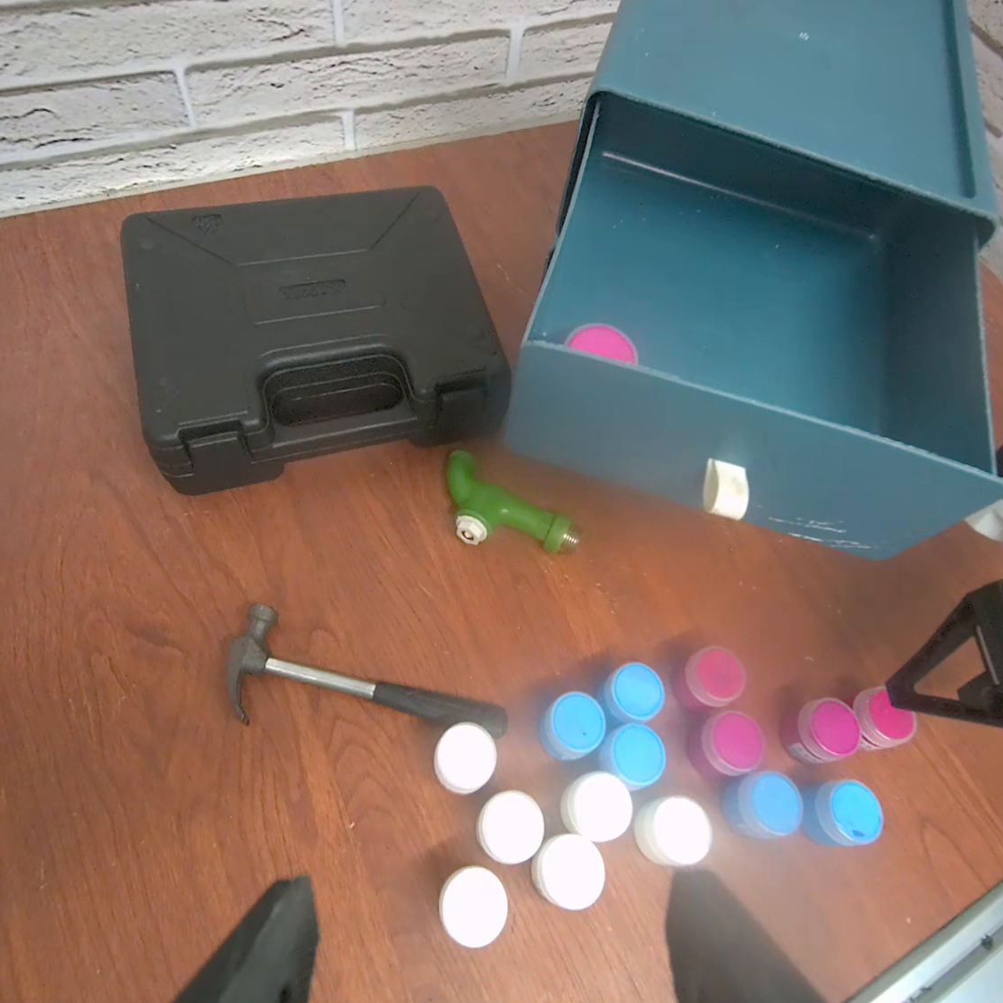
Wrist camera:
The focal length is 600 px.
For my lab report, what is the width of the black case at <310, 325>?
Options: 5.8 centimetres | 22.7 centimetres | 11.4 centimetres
22.7 centimetres
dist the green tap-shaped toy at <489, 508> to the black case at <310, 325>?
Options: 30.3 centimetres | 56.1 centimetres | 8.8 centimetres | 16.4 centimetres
16.4 centimetres
